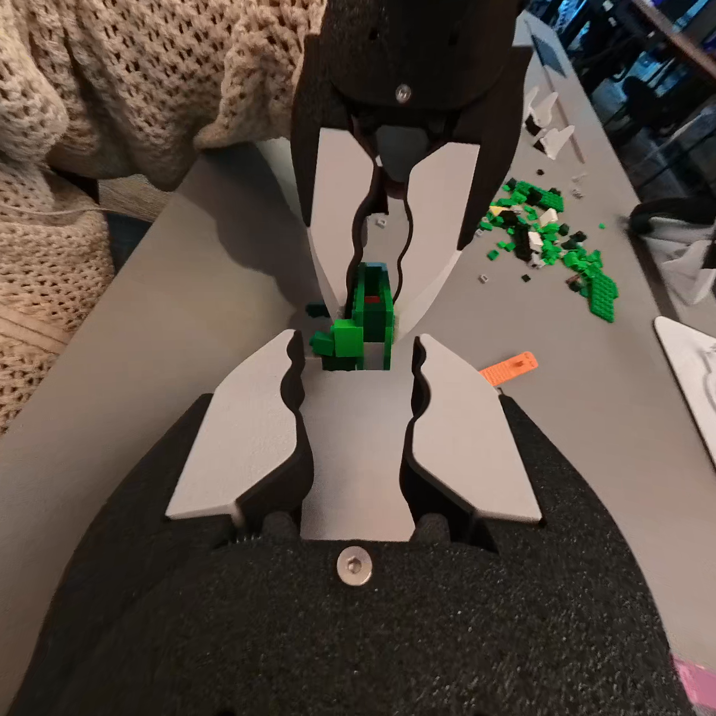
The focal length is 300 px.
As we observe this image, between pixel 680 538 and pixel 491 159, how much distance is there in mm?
338

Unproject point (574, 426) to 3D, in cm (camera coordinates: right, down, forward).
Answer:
(18.6, 5.9, 25.9)

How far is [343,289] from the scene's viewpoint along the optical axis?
5.85 inches

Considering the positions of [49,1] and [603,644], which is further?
[49,1]

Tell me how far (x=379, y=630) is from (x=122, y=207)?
1295 millimetres

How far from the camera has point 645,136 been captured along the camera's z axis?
3.518 metres

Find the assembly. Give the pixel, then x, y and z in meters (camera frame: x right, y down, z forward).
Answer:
[376, 322], at (0.008, -0.016, 0.131)

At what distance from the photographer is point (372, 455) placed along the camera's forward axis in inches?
7.28

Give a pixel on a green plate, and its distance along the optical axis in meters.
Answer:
(603,290), 0.359 meters

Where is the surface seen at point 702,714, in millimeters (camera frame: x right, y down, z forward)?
(220, 227, 192)

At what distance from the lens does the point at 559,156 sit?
1.990 ft

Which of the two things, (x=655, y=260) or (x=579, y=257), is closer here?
(x=579, y=257)

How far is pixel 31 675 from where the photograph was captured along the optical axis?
4.2 centimetres

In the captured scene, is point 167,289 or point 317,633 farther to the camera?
point 167,289

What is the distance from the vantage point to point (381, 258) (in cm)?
25.9

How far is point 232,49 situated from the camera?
0.166 metres

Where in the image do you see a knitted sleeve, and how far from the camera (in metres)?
(96, 96), 0.209 metres

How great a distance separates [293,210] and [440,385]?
0.213m

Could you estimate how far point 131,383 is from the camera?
0.507 feet

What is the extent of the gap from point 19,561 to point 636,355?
20.02 inches
